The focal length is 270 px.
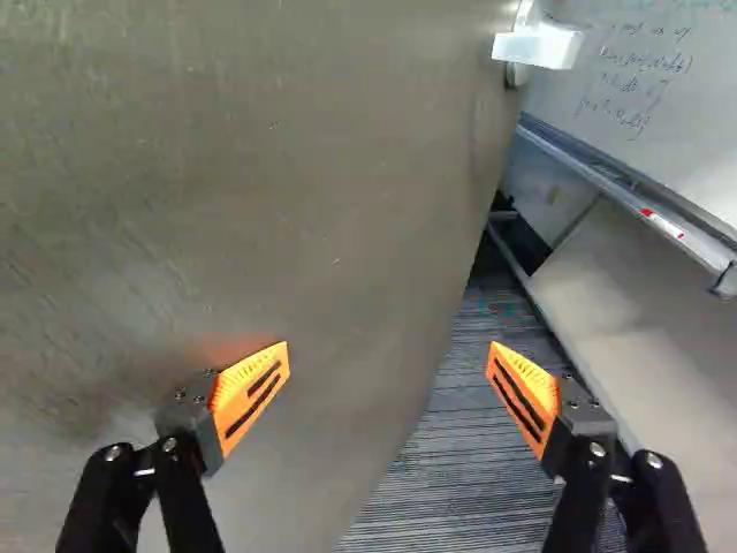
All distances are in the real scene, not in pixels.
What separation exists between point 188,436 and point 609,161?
3.882ft

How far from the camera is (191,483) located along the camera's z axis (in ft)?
0.296

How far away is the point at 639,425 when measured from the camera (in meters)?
0.868

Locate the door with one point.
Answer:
(288, 174)

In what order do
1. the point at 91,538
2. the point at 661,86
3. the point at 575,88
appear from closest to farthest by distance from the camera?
the point at 91,538 < the point at 661,86 < the point at 575,88

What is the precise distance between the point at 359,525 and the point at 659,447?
92.5 centimetres

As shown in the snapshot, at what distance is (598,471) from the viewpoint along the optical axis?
94mm

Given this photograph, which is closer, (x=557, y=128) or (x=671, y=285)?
(x=671, y=285)

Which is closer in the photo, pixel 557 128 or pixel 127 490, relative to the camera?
pixel 127 490

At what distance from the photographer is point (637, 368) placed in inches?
35.48

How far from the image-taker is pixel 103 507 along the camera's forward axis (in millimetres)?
82

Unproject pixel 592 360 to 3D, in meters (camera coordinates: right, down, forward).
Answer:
(0.842, 0.283, 1.066)

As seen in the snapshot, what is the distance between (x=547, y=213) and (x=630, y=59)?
887mm

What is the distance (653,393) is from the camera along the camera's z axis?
843 millimetres

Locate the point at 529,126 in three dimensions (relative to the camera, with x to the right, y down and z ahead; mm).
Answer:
(700, -752, 1259)

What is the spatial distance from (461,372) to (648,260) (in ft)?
2.419

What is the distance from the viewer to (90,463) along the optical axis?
9.5cm

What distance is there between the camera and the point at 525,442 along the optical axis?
3.035 ft
